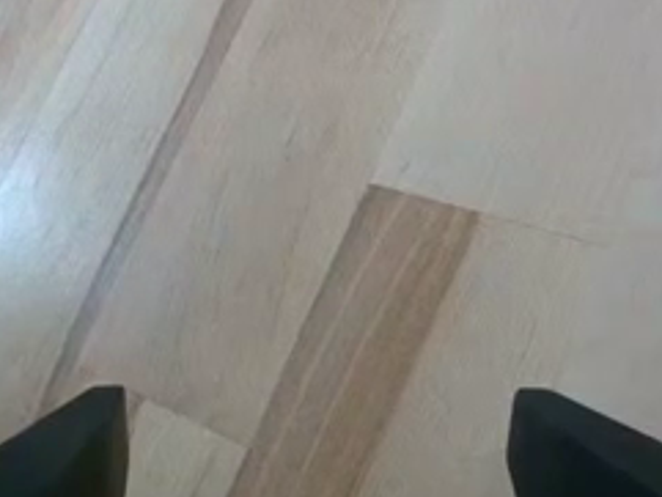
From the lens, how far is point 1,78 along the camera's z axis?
21.6 centimetres

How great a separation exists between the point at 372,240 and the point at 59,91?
0.091m

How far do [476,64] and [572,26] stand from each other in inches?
0.69

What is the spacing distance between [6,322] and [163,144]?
0.051 meters

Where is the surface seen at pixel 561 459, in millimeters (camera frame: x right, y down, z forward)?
(24, 22, 95)

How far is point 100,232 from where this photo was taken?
186 millimetres

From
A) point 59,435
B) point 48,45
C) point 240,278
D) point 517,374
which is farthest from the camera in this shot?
point 48,45

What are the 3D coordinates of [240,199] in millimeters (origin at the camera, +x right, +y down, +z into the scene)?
(-18, -10, 176)

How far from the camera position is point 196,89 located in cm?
19.1

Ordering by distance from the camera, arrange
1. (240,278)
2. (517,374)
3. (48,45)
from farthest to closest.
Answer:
1. (48,45)
2. (240,278)
3. (517,374)

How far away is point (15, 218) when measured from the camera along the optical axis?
0.197m

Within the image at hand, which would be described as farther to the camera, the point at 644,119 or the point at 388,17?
the point at 388,17

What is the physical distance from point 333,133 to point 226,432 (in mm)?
61

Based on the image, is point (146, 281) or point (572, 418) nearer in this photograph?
point (572, 418)

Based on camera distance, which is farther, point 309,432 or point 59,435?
point 309,432

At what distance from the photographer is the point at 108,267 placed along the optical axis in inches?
7.16

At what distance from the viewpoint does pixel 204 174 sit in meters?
0.182

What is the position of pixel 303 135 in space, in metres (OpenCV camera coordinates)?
(-0.006, -0.022, 0.176)

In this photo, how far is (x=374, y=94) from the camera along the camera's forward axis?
174 millimetres

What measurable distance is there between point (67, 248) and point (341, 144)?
64 millimetres

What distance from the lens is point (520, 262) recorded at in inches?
5.94

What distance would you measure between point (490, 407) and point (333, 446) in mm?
27

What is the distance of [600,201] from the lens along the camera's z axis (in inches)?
5.91
